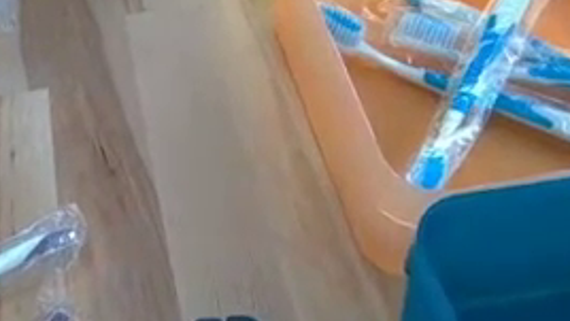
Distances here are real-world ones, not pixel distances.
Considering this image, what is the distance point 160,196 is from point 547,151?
173 mm

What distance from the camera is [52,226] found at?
27.9 cm

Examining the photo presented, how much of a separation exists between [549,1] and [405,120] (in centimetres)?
12.2

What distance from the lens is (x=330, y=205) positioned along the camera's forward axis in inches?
11.89

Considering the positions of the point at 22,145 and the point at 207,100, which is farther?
the point at 207,100

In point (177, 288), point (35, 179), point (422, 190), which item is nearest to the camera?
point (422, 190)

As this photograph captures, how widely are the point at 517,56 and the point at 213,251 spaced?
0.553 ft

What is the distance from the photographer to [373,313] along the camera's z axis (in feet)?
0.886

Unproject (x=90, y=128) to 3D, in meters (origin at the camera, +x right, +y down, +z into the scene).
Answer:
(-0.092, -0.015, 0.317)

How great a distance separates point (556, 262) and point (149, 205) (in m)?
0.159

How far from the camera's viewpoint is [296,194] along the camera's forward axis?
304mm

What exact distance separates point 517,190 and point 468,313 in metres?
0.064

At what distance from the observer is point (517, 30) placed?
0.347 m

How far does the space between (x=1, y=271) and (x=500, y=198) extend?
0.185 m

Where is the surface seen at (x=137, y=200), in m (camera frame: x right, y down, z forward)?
(-0.064, 0.017, 0.293)

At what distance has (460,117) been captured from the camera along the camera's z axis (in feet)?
1.017

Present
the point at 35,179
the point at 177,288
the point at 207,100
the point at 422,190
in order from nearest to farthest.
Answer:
the point at 422,190 → the point at 177,288 → the point at 35,179 → the point at 207,100

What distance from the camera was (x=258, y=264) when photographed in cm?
27.9

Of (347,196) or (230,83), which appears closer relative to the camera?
(347,196)

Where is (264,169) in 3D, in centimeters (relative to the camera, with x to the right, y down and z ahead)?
(-1.0, 0.4, 31.2)

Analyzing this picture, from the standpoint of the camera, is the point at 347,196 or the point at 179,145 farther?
the point at 179,145

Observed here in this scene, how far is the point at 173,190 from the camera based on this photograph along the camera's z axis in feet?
0.980

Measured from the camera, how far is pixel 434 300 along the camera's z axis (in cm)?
20.7
